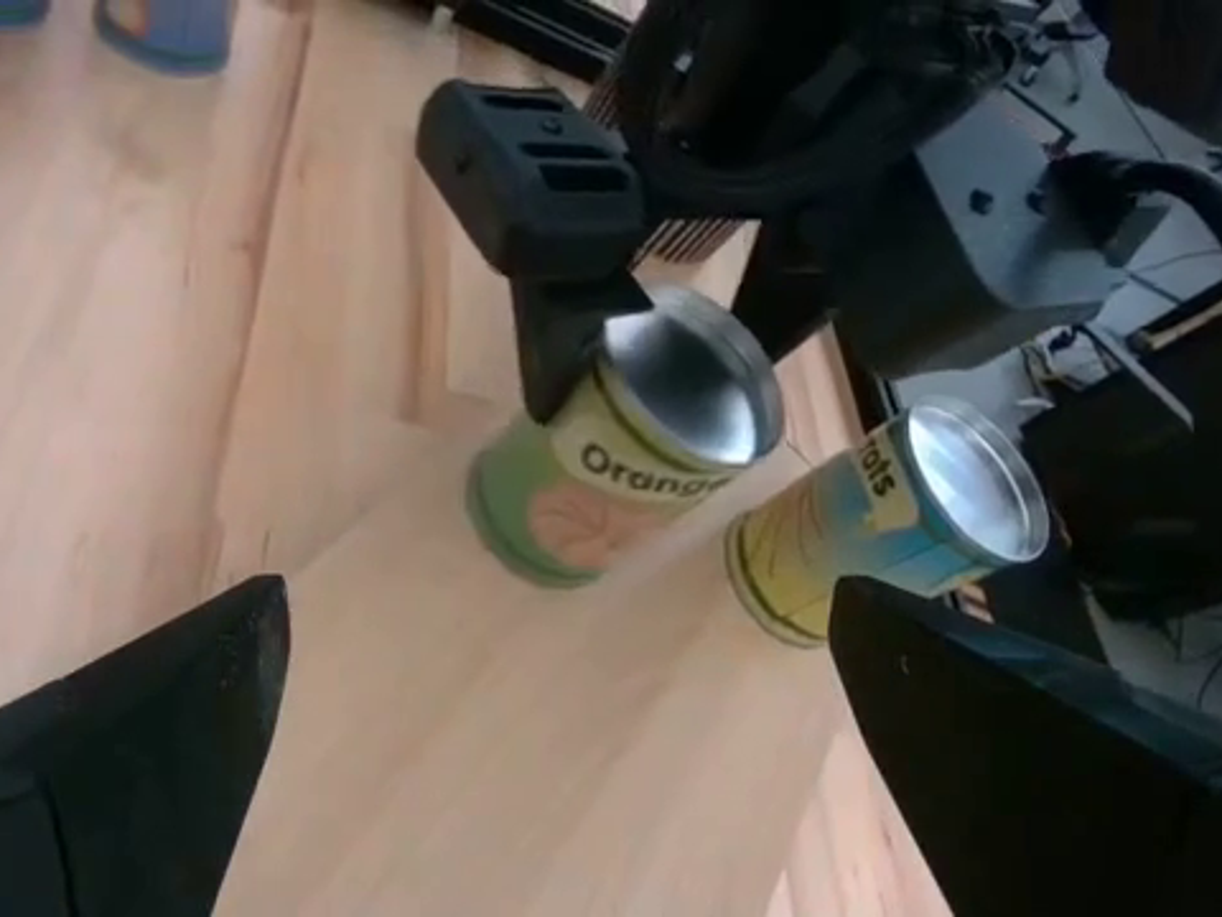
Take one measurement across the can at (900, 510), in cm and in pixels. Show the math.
Actual span ≈ 11.8 cm
Opposite edges: (732, 579), (1023, 461)
Span in the image = √((1023 - 732)² + (579 - 461)²) = 314 px
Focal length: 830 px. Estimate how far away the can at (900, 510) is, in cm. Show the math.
Distance = focal length · actual span / span in the image = 830 · 11.8 / 314 = 31.2 cm
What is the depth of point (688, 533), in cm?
35.3
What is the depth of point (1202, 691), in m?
2.065
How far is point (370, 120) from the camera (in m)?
0.463
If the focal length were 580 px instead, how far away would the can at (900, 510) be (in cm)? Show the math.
Distance = focal length · actual span / span in the image = 580 · 11.8 / 314 = 21.8 cm
